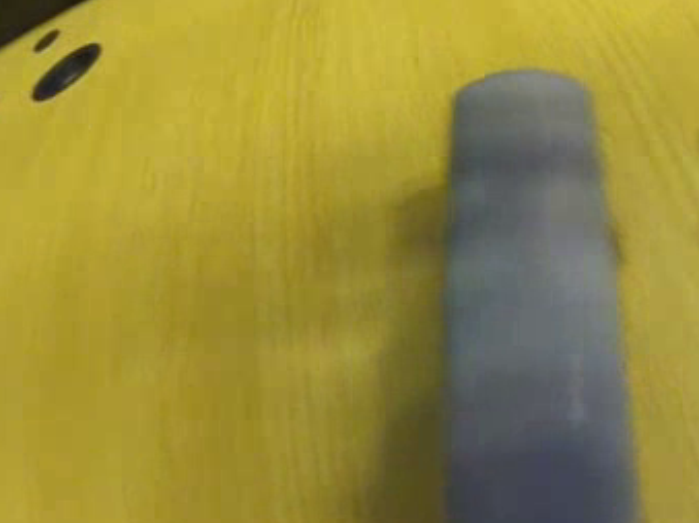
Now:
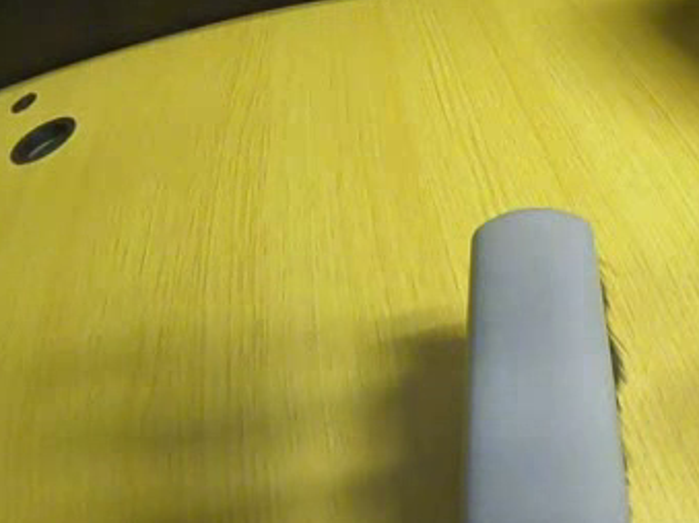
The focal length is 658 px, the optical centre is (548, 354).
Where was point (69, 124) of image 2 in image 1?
[93, 51]
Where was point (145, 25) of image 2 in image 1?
out of view
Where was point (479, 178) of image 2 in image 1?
[592, 46]
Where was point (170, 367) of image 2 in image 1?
[216, 309]
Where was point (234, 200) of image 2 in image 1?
[286, 99]
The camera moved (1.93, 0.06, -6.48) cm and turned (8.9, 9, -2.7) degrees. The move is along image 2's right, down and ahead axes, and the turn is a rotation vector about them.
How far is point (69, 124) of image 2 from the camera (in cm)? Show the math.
Same point in image 1: (93, 51)
Lens distortion: too large to triangulate
Depth by eye: about 32.9 cm
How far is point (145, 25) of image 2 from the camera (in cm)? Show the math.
Same point in image 1: out of view, so can't triangulate
Depth by eye: about 35.0 cm
